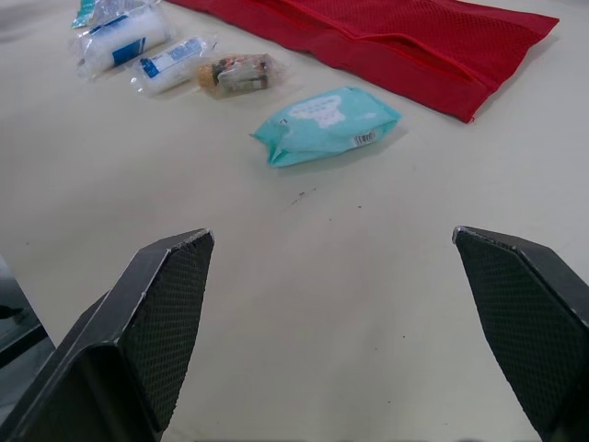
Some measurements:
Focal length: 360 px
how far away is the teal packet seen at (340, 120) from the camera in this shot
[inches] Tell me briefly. Depth: 9.7 in.
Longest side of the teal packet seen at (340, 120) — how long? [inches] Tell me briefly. I'd put the teal packet seen at (340, 120) at 3.6 in.
